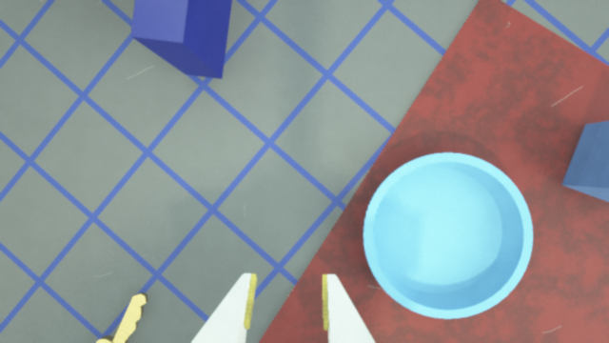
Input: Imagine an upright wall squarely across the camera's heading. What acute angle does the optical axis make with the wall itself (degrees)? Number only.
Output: 3
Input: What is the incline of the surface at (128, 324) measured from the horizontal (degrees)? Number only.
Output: 0
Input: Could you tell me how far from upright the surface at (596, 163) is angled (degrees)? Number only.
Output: 0
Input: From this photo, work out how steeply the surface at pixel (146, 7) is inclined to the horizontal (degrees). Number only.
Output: 0
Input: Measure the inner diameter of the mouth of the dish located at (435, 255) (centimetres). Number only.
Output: 6.9
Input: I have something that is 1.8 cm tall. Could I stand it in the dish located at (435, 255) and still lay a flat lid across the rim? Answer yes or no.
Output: No.
